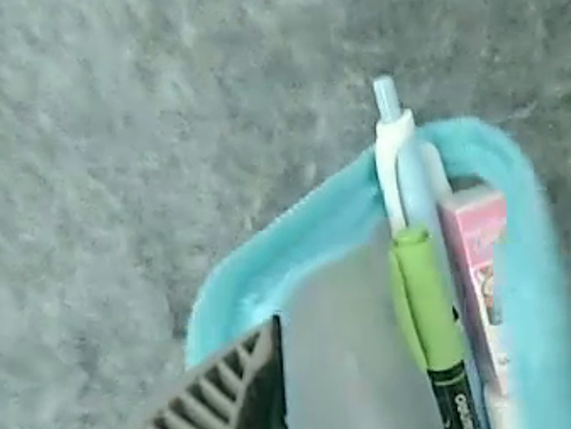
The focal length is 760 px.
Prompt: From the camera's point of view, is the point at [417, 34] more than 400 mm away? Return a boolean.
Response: false

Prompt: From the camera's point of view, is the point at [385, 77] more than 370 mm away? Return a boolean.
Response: false

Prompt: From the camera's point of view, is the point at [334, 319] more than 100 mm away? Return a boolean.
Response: true

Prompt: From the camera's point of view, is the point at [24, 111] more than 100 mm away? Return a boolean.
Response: true

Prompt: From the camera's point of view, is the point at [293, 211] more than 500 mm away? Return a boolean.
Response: false

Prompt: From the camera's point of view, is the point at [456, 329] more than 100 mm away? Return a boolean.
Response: true

